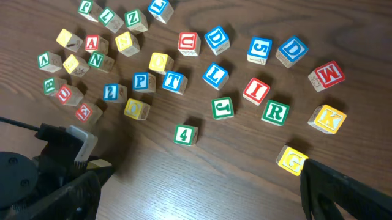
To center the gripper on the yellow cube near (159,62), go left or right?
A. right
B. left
B.
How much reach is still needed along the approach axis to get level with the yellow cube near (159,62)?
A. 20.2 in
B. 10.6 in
B.
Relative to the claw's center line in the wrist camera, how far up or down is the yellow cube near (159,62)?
0.1 in up
